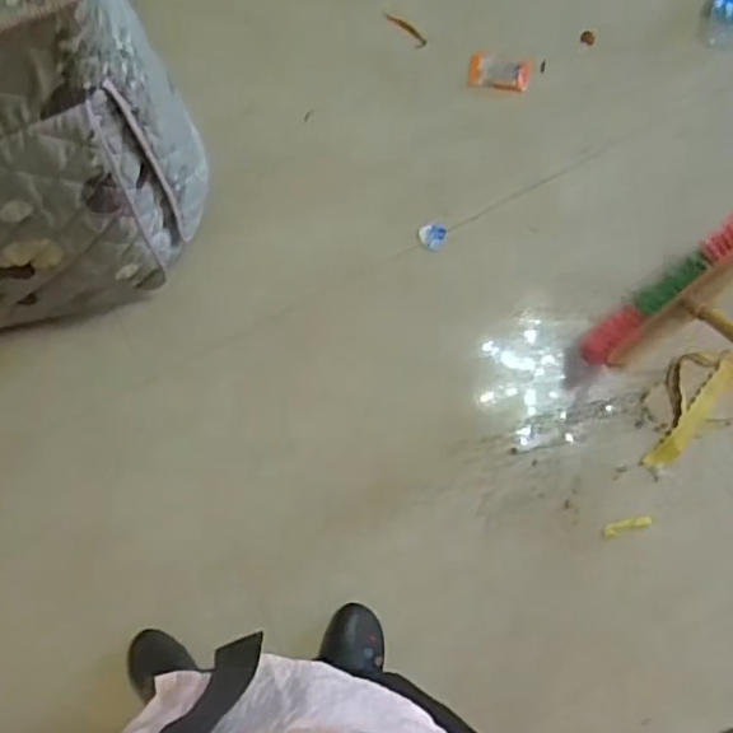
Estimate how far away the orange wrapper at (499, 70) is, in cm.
143.5
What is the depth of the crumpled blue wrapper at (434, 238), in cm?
137.8
